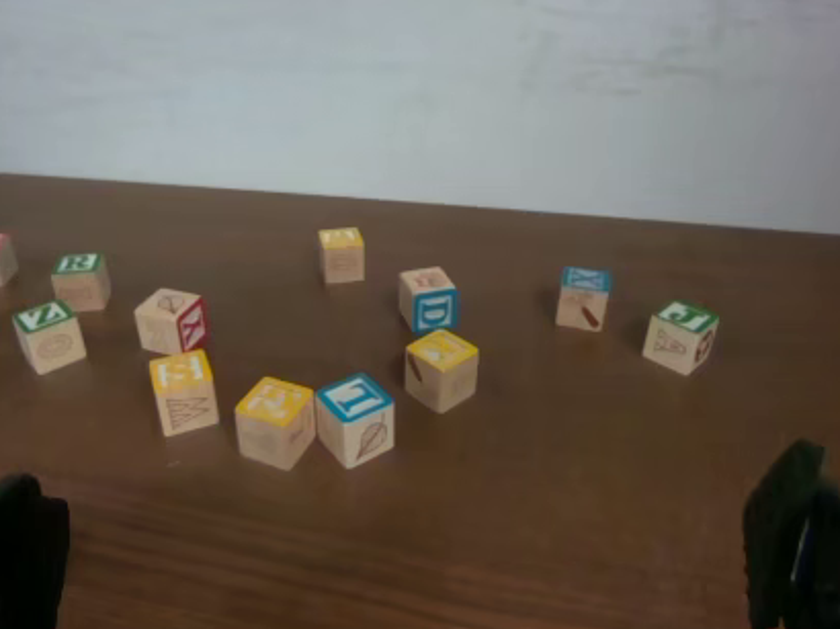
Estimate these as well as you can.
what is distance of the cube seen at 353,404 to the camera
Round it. Approximately 13 inches.
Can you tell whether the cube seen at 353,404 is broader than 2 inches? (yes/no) No
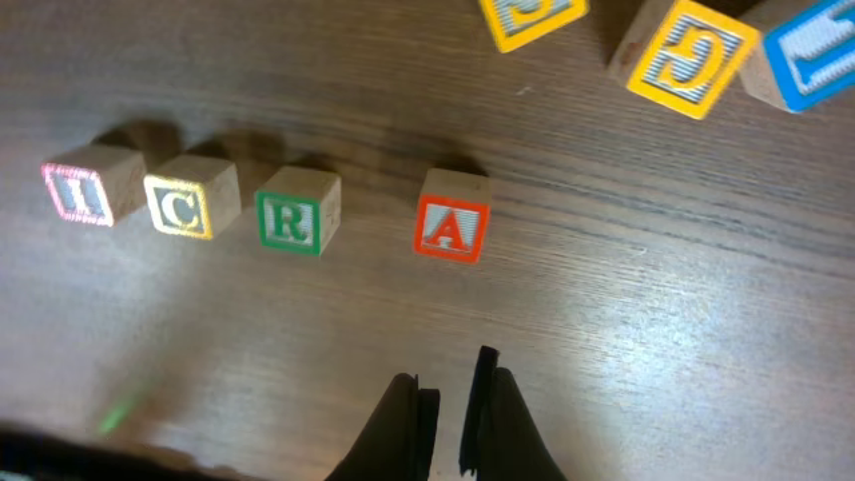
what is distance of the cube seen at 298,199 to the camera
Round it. Approximately 8 inches.
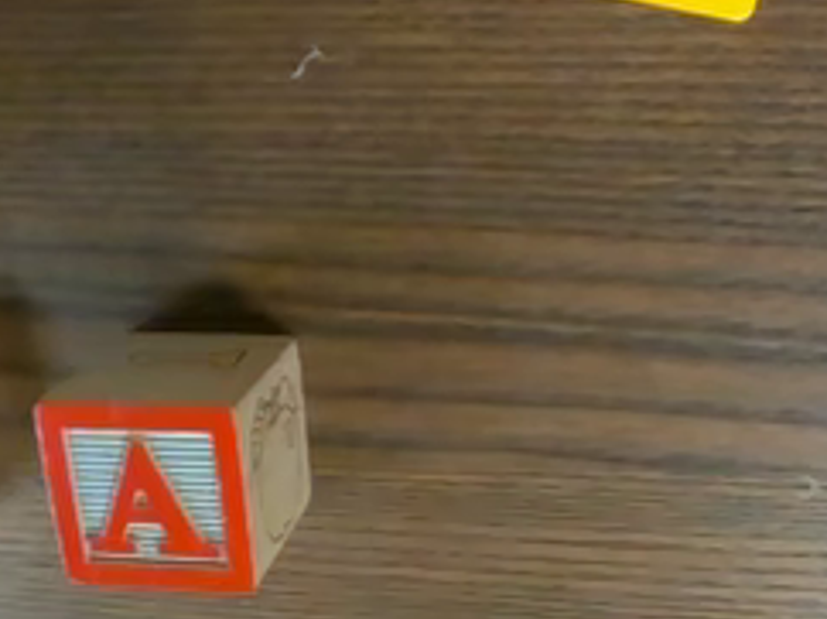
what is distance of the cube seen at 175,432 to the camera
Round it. Approximately 6 inches.
